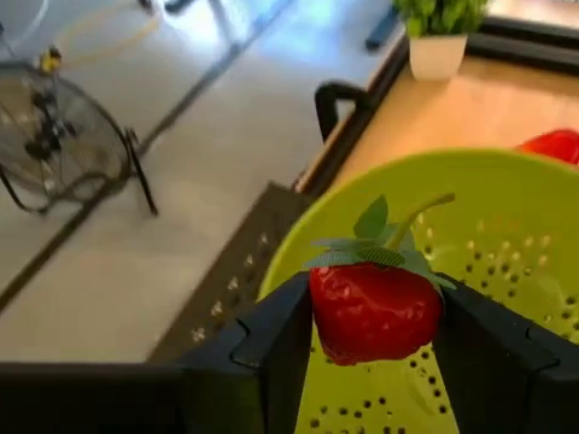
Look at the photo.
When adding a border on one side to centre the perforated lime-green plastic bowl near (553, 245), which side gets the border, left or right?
Right
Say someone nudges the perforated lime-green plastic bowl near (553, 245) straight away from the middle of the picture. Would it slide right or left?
Right
